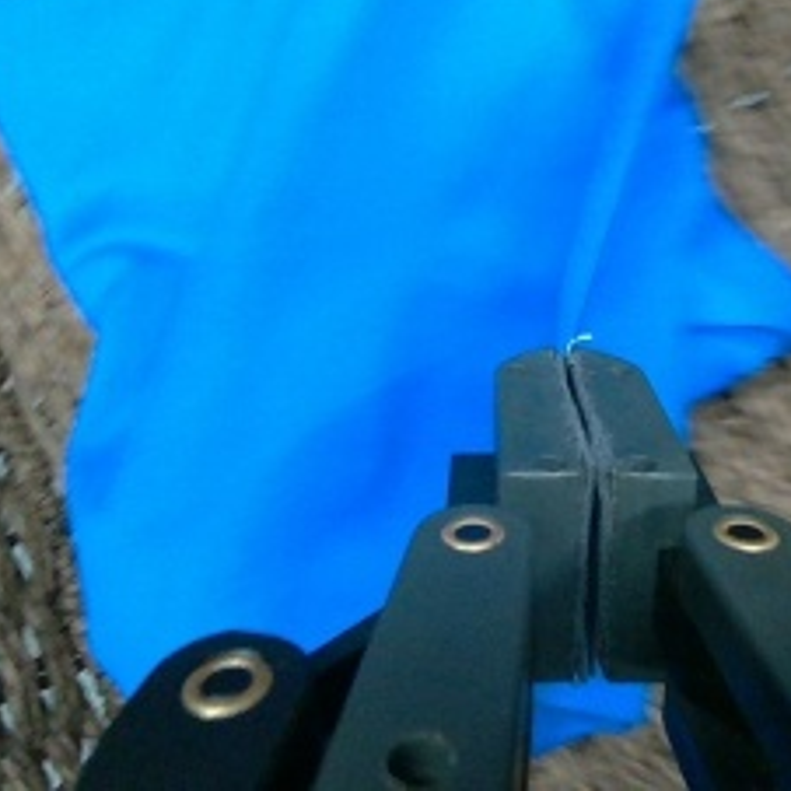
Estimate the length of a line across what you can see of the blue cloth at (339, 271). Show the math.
Physical span ≈ 13.7 cm
Edges: (92, 323), (712, 193)
Span in the image = sqrt((712 - 92)^2 + (323 - 193)^2) = 633 px
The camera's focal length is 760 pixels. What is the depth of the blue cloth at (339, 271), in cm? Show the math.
Depth = focal length * physical span / span in the image = 760 * 13.7 / 633 = 16.4 cm
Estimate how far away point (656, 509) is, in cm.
7.9
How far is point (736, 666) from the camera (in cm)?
6.1
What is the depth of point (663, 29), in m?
0.155
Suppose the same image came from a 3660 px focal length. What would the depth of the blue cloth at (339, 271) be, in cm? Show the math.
Depth = focal length * physical span / span in the image = 3660 * 13.7 / 633 = 79.2 cm
